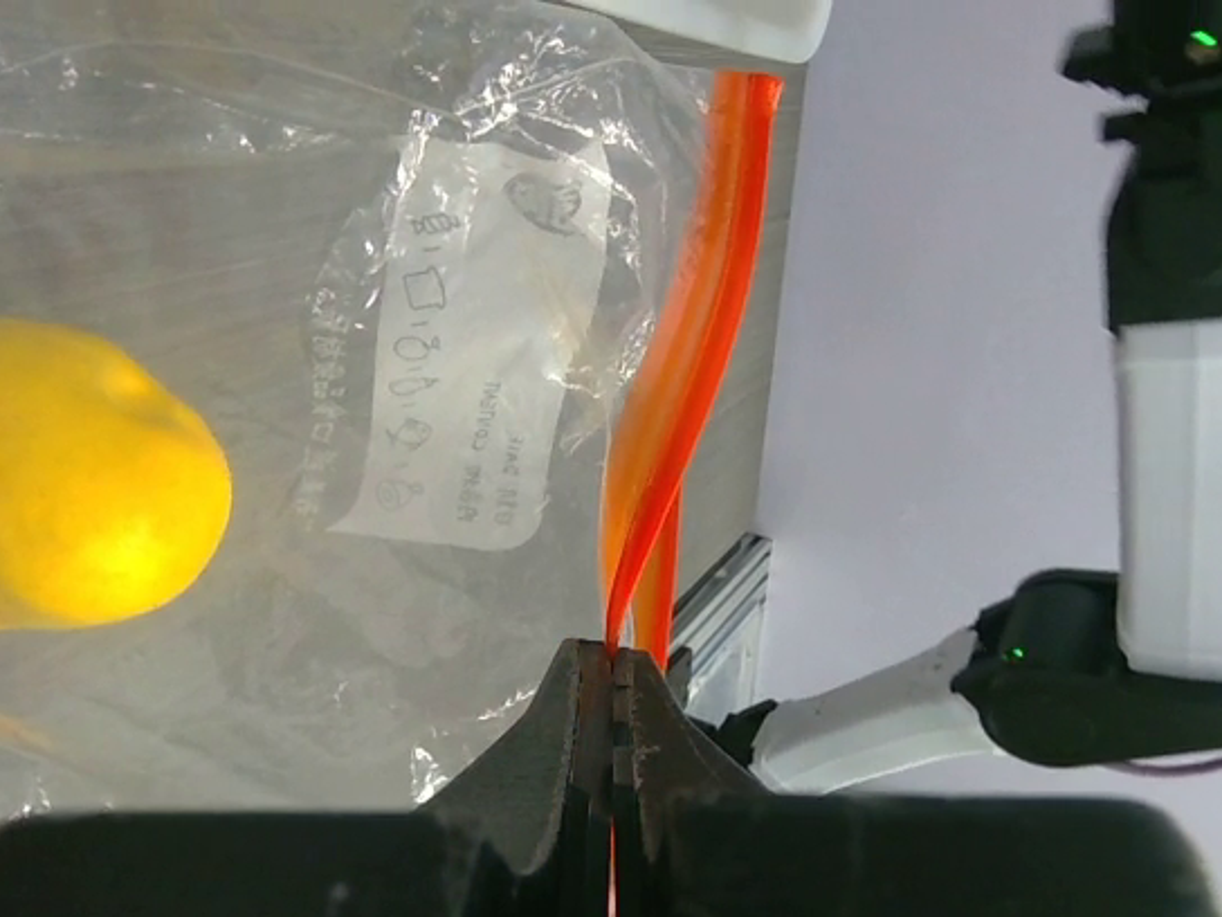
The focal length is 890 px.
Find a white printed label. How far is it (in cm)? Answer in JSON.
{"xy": [497, 234], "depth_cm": 41.7}
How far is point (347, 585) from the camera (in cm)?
39.0
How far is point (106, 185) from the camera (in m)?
0.26
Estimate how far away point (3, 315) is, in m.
0.24
